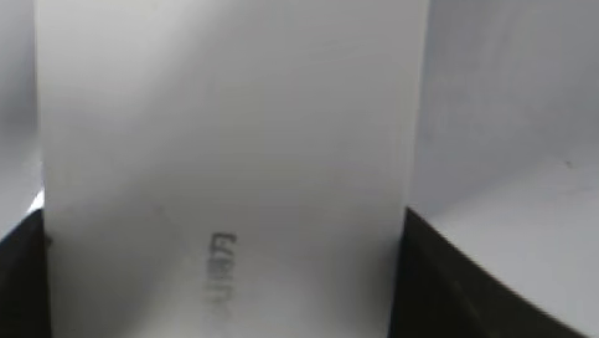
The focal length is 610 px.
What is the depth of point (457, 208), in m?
0.142
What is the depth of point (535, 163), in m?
0.138
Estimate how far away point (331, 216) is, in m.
0.106
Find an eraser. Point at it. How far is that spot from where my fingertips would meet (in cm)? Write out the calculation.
Where the fingertips would meet: at (216, 247), depth: about 12.1 cm
Eraser: at (226, 154), depth: about 10.4 cm
Ahead = object depth - fingertip depth = 10.4 - 12.1 = -1.7 cm
Right of the fingertips: about 0.2 cm
Down from the fingertips: about -1.9 cm
Total distance = sqrt(ahead^2 + right^2 + down^2) = sqrt((-1.7)^2 + 0.2^2 + (-1.9)^2) = 2.6 cm
